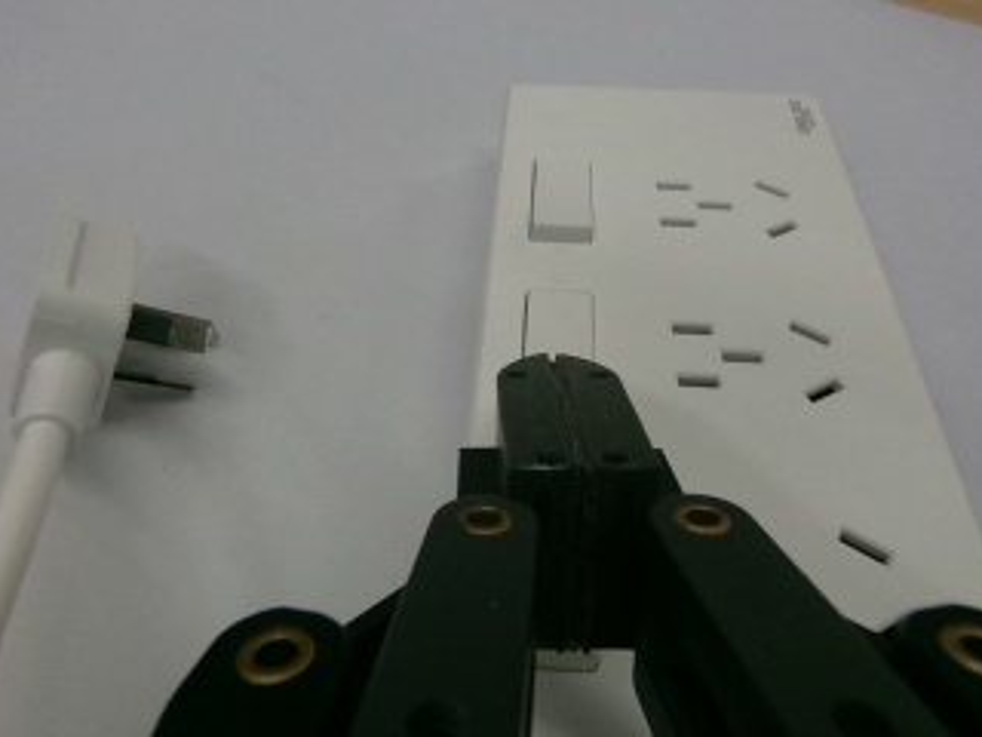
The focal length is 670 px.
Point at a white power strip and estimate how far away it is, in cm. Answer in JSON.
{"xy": [685, 268], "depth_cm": 14.1}
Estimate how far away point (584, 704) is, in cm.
8.1
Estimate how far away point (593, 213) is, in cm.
15.2
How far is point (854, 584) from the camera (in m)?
0.102
